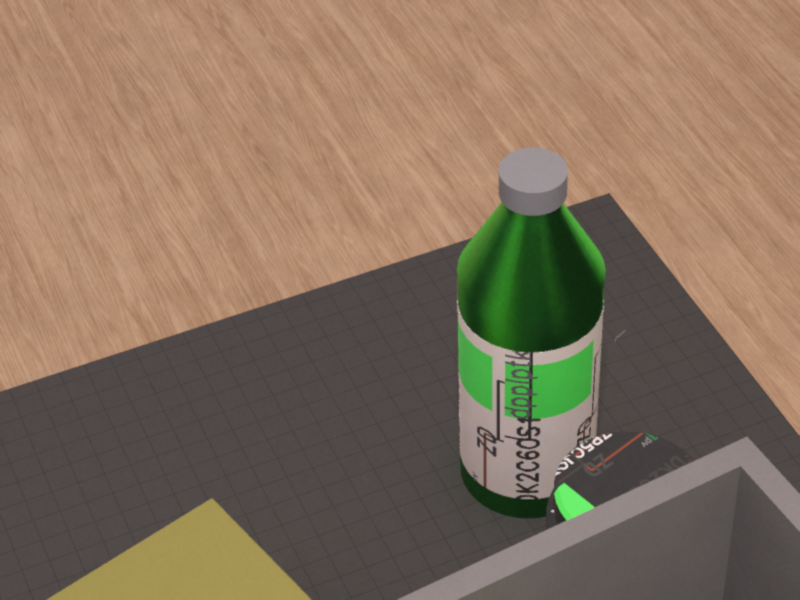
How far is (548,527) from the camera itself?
2.879 ft

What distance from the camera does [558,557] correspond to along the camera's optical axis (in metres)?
0.703

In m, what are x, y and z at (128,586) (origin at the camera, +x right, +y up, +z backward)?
(-0.119, -0.126, -0.892)

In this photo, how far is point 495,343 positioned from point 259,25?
1.938 metres

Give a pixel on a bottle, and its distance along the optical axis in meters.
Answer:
(527,338), 0.904 meters

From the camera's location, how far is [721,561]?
2.500 feet

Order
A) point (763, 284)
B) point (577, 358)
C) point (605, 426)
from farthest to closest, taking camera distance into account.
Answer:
point (763, 284) > point (605, 426) > point (577, 358)

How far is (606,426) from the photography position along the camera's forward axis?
103.4 centimetres

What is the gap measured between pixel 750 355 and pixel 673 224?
0.233 meters

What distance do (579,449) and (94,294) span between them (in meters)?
1.608

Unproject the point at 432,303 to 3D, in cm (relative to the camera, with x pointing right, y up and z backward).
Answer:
(1.8, -0.2, -110.1)

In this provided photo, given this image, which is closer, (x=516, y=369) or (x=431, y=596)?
(x=431, y=596)

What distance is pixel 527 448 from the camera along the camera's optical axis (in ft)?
3.136

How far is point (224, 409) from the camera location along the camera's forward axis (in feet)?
3.446

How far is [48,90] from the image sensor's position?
2707mm

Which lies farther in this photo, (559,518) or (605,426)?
(605,426)

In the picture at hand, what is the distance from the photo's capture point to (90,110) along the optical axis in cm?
267.4

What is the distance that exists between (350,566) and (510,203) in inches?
8.22
